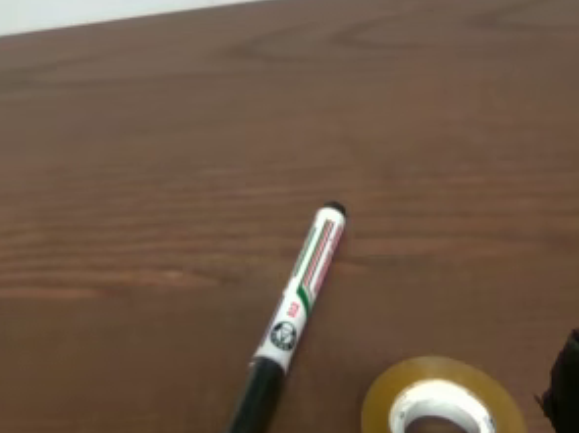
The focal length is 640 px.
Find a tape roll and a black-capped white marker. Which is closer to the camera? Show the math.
Tape roll: at (438, 388), depth ≈ 23.1 cm
Black-capped white marker: at (269, 365), depth ≈ 25.8 cm
Depths: 23.1 < 25.8
Closer to the camera: tape roll
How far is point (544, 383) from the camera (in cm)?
24.8
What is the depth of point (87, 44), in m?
0.583
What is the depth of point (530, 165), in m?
0.357
